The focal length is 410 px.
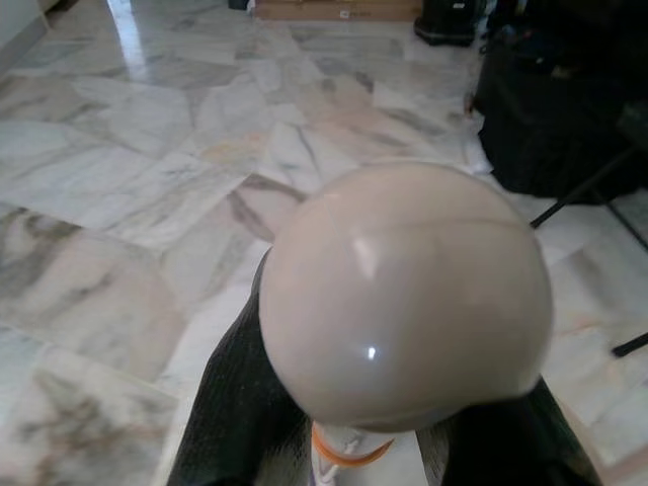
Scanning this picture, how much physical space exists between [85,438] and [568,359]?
0.964 meters

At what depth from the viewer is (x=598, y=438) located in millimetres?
773

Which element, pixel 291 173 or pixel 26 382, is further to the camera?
pixel 291 173

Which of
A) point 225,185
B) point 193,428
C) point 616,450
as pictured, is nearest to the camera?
point 193,428

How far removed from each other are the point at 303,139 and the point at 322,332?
1401 mm

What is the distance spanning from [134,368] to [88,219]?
487mm

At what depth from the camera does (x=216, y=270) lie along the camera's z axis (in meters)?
0.994

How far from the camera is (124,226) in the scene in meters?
1.083

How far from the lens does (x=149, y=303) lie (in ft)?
3.032

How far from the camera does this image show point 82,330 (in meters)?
0.872

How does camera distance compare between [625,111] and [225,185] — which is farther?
[225,185]

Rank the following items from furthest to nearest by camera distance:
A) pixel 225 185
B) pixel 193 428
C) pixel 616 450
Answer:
pixel 225 185 → pixel 616 450 → pixel 193 428

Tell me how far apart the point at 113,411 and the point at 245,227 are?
1.720ft

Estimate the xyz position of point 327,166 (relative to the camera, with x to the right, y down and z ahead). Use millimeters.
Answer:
(-5, -237, 1308)

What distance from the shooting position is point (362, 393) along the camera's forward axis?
6.3 cm

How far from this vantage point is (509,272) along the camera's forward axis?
66 mm

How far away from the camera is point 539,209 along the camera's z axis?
121.6cm

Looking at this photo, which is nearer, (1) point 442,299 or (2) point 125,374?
(1) point 442,299

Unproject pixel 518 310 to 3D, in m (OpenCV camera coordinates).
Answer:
(0.030, 0.011, 0.064)

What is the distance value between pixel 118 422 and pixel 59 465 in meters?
0.104

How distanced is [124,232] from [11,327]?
320 millimetres

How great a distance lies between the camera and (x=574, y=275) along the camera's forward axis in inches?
40.67

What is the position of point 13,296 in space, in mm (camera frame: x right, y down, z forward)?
(-708, 123, 918)
